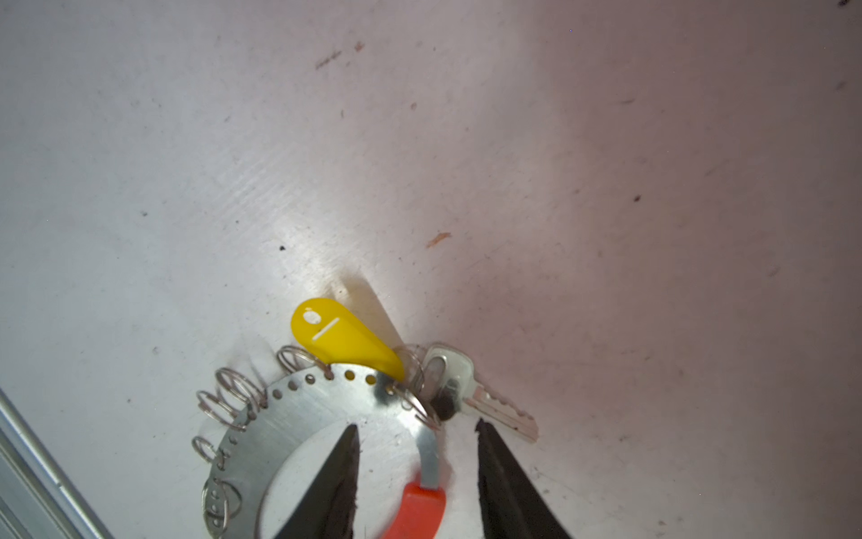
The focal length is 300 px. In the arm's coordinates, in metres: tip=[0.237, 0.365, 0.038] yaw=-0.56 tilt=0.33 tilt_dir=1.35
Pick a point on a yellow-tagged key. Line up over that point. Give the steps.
Yellow-tagged key: pixel (330, 332)
Where the gripper would land: (416, 398)
Offset right in the image ≈ -0.030 m
Offset up in the image ≈ 0.027 m
Image right, in the arm's axes = (cos(yaw), sin(yaw)) = (cos(-0.56), sin(-0.56)) = (0.847, -0.531)
Image up, in the arm's axes = (-sin(yaw), cos(yaw)) = (0.531, 0.847)
Move = offset right × image right + offset up × image up = -0.030 × (0.847, -0.531) + 0.027 × (0.531, 0.847) = (-0.011, 0.039) m
Goal = tip + move = (0.237, 0.365) + (-0.011, 0.039) = (0.226, 0.404) m
Length of the move = √((-0.011)² + 0.039²) = 0.041 m
Lined up to begin with (within 0.02 m)? 0.041 ≥ 0.02, so no
